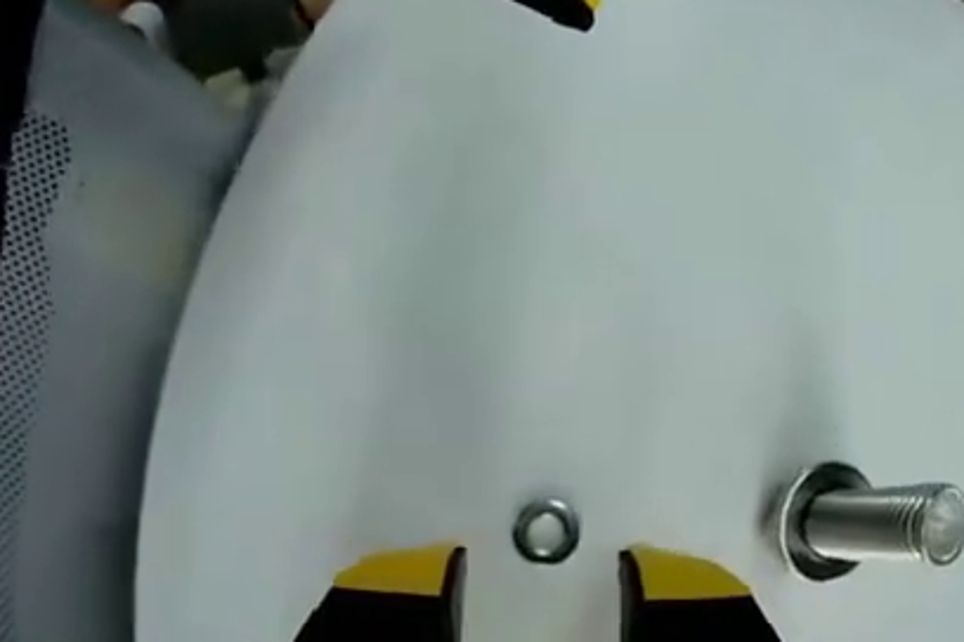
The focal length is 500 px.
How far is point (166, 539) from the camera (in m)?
0.133
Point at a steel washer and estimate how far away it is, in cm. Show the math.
Location: (546, 529)
Opposite edges: (513, 531), (577, 531)
Span in pixels = 577 - 513 = 64 px
True span ≈ 1.8 cm
Depth = focal length · true span / span in pixels = 500 · 1.8 / 64 = 14.1 cm
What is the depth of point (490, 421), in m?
0.144
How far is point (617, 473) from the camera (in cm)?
13.8
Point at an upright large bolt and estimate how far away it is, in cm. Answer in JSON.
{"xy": [877, 522], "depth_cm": 8.5}
